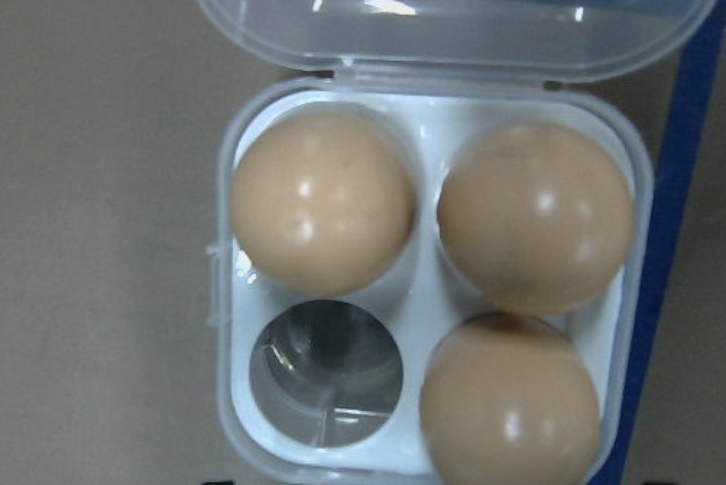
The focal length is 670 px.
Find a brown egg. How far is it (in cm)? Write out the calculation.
Pixel: (511, 406)
Endpoints: (421, 415), (598, 415)
Apparent size = 598 - 421 = 177 px
Physical size ≈ 4.0 cm
Depth = focal length × physical size / apparent size = 670 × 4.0 / 177 = 15.1 cm
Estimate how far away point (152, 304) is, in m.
0.206
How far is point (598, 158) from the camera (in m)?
0.140
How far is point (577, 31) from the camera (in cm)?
17.7
